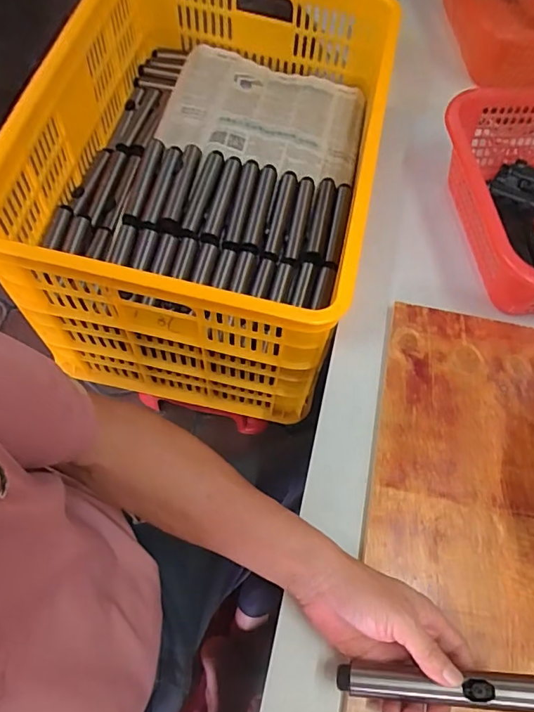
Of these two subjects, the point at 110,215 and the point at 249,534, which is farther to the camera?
the point at 110,215

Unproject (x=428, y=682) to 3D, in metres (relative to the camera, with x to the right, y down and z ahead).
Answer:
(0.124, 0.252, 0.342)

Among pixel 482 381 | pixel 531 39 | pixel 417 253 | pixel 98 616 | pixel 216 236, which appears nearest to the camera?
pixel 98 616

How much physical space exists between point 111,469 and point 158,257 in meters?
0.402

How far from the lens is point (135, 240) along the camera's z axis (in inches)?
28.63

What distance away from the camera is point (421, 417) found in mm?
501

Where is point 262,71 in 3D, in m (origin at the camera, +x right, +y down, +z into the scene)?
(-0.003, -0.471, 0.902)

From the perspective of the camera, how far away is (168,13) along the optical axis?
2.961 ft

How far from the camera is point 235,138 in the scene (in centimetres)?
80.8

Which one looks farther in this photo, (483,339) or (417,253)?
(417,253)

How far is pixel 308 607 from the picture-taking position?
0.384 meters

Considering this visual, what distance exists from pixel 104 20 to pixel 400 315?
1.955 feet

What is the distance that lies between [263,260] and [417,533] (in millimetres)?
415

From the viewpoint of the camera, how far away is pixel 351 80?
0.918 m

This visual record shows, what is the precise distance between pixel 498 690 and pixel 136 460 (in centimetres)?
33.2

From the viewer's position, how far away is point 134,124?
0.854m

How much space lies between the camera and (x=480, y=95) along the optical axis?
2.054 feet

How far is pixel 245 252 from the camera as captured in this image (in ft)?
2.266

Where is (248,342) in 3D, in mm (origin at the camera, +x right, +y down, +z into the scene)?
(-21, -13, 612)

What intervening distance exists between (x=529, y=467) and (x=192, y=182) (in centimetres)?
59.6

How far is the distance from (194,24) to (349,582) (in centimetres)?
90.3

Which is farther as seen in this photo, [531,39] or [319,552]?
[531,39]

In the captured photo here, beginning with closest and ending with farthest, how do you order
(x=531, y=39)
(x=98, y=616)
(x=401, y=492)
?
(x=98, y=616)
(x=401, y=492)
(x=531, y=39)
